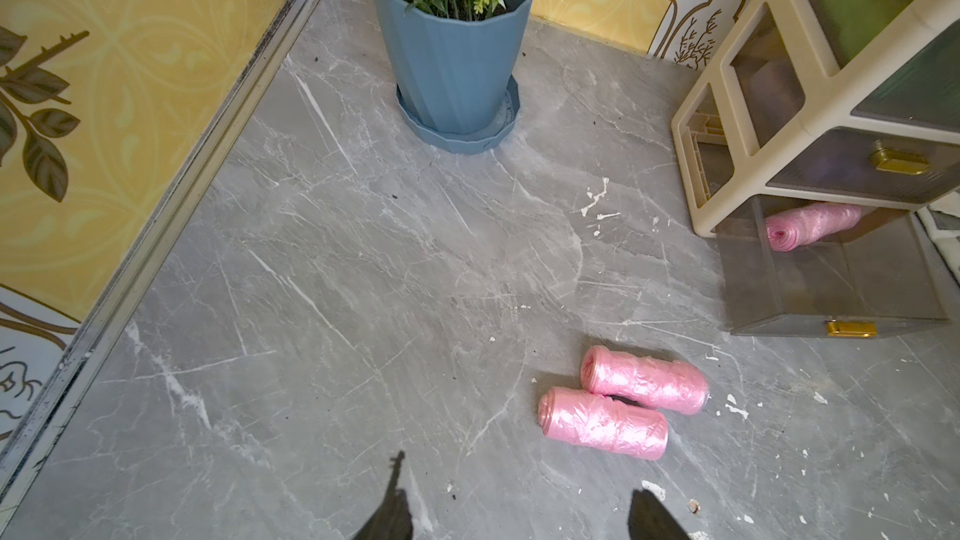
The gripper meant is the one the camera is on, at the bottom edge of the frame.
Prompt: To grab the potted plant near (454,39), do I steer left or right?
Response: left

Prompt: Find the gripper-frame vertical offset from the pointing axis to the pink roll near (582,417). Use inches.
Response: 4.3in down

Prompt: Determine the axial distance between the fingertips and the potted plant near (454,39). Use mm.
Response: 268mm

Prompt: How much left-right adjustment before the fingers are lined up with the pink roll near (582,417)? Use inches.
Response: 2.0in right

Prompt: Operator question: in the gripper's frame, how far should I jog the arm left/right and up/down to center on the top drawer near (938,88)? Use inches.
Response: 10.9in right and 4.0in up

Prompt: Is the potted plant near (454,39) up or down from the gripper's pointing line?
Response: up

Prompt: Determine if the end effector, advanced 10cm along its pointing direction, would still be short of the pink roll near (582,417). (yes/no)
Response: yes

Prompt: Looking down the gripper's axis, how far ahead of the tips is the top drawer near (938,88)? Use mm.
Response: 207mm

